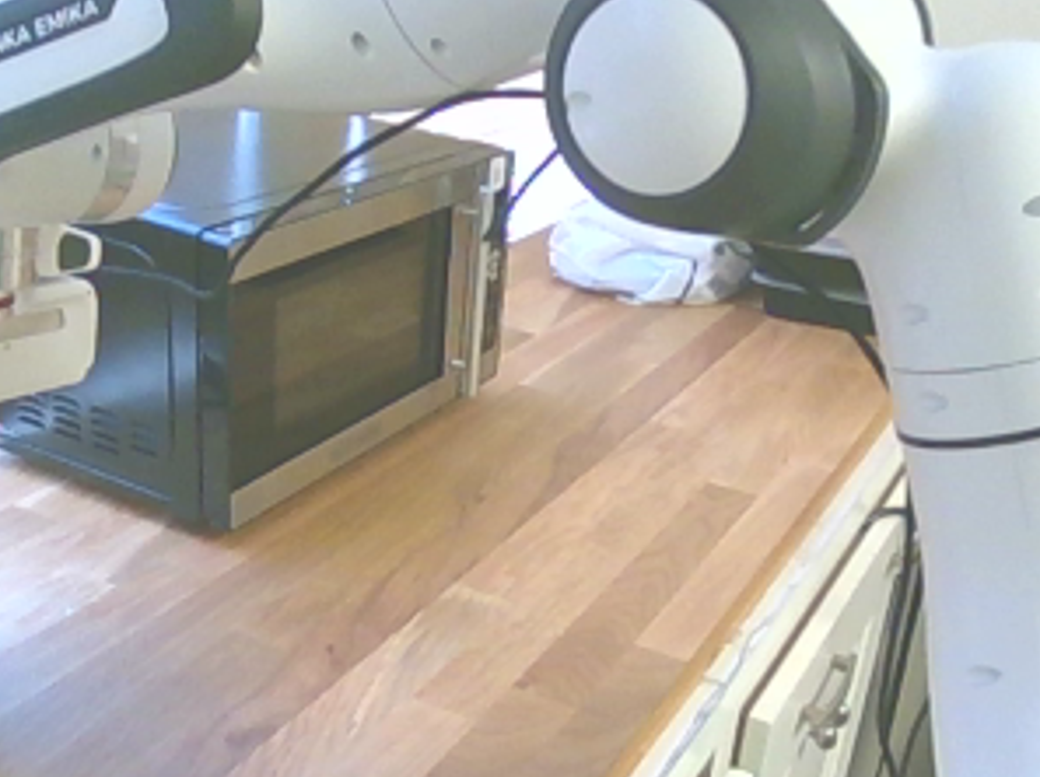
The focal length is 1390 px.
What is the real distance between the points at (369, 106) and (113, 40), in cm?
10.9
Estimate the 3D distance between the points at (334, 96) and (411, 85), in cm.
3.4
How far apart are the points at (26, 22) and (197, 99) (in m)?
0.08
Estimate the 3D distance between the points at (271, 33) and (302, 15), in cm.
1.5
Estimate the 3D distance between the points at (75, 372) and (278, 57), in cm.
39.2
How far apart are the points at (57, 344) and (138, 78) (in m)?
0.34
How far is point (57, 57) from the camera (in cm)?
58.8
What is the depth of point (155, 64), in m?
0.57
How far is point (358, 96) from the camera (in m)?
0.60
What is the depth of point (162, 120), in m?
0.73
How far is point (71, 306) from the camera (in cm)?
87.6
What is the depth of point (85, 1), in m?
0.58
